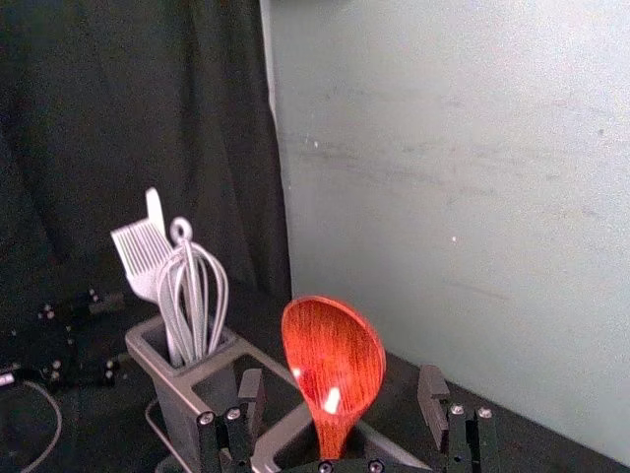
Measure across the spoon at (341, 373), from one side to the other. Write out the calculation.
Physical span ≈ 6.9 cm
Edges: (315, 297), (358, 420)
Span in pixels = √((358 - 315)² + (420 - 297)²) = 130 px
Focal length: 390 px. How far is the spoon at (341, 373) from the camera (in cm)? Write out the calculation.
Depth = focal length · physical span / span in pixels = 390 · 6.9 / 130 = 20.7 cm
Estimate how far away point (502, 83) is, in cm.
57.1
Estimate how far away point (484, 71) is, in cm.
58.1
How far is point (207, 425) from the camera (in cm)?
12.6
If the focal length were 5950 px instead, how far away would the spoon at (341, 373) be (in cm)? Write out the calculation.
Depth = focal length · physical span / span in pixels = 5950 · 6.9 / 130 = 315.8 cm
